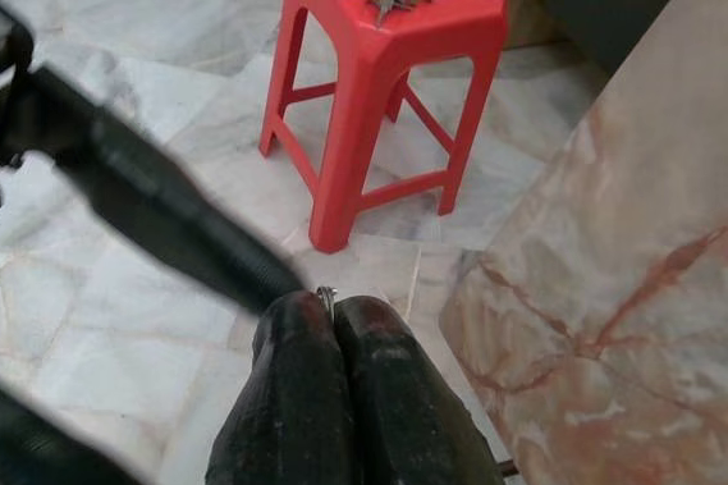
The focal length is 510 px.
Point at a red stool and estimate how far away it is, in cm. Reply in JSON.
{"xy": [439, 31], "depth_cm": 71.2}
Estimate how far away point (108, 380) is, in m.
0.838
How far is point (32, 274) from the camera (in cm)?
92.9
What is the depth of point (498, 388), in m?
0.603
